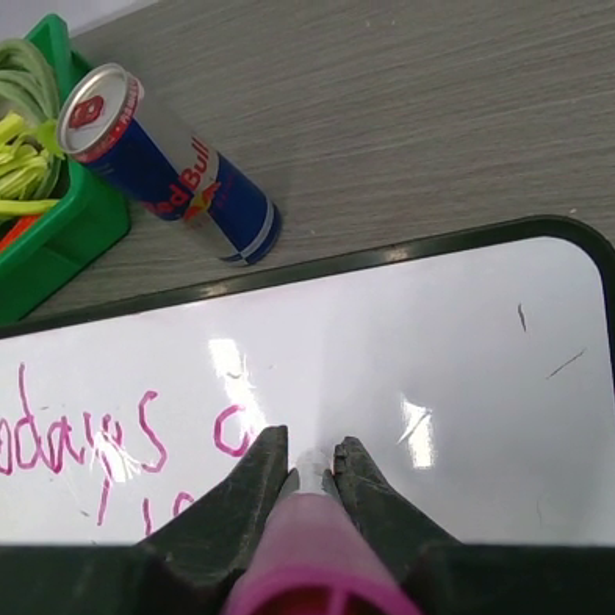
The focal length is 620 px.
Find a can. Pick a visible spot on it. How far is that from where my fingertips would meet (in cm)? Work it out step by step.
Where the fingertips would meet: at (310, 449), depth ≈ 14.9 cm
Can: at (116, 129), depth ≈ 29.0 cm
Ahead = object depth - fingertip depth = 29.0 - 14.9 = 14.1 cm
Right of the fingertips ≈ -9.5 cm
Down from the fingertips ≈ -13.5 cm
Straight-line distance = sqrt(ahead^2 + right^2 + down^2) = sqrt(14.1^2 + (-9.5)^2 + (-13.5)^2) = 21.7 cm
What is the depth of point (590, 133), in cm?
30.7
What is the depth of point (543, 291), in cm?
16.7
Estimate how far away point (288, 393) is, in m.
0.20
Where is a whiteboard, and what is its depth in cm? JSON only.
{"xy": [456, 352], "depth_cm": 17.9}
